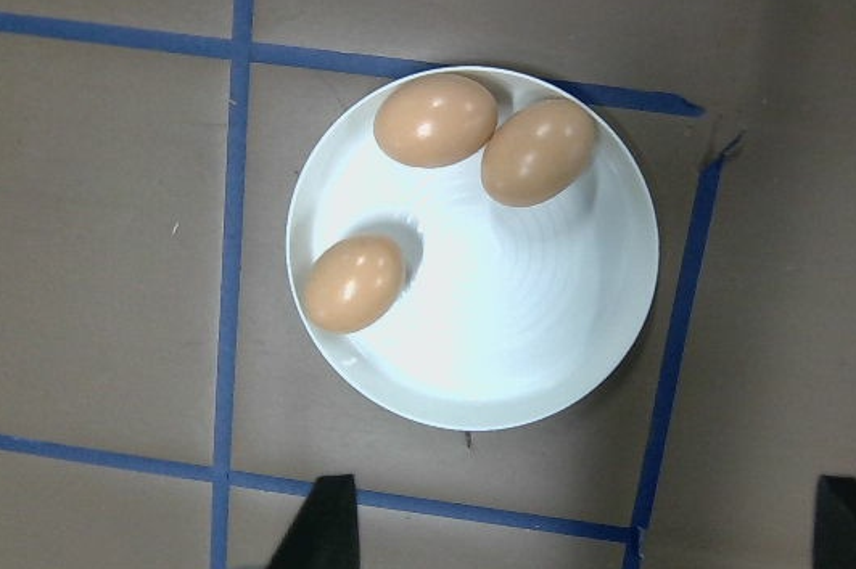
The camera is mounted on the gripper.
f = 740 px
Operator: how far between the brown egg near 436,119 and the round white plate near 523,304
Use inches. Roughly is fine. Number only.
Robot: 4
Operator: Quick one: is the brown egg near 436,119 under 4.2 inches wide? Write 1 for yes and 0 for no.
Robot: 1
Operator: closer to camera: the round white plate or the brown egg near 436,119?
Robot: brown egg
